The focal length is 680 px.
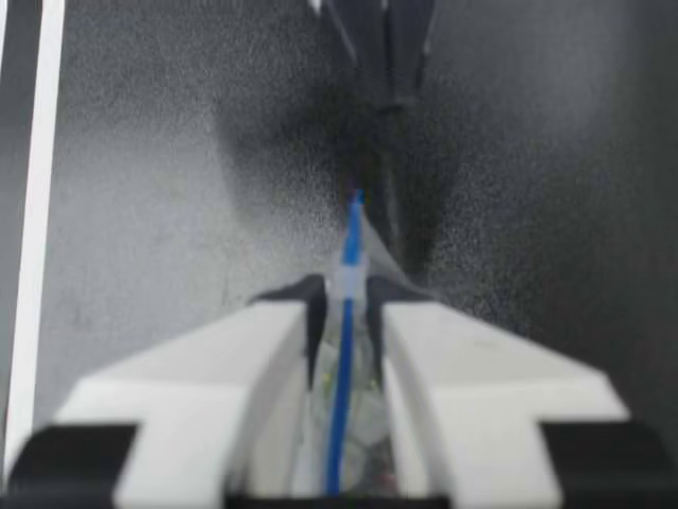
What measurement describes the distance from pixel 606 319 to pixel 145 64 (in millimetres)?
238

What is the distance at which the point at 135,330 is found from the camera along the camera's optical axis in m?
0.290

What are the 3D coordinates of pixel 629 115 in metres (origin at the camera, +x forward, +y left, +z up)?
(0.314, -0.137, 0.070)

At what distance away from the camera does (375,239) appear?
29.8 centimetres

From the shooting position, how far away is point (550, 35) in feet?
1.051

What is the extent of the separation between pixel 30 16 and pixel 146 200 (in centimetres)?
10.7

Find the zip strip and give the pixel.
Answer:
(354, 228)

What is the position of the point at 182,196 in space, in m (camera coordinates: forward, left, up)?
(0.302, 0.068, 0.030)

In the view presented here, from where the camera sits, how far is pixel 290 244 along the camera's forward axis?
298mm

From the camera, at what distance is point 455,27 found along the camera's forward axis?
12.60 inches

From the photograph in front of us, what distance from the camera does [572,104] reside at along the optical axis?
31.4cm

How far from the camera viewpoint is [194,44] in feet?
1.035

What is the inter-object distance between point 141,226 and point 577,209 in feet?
0.641

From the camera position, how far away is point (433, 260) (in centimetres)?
29.8

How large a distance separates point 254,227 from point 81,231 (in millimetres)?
77
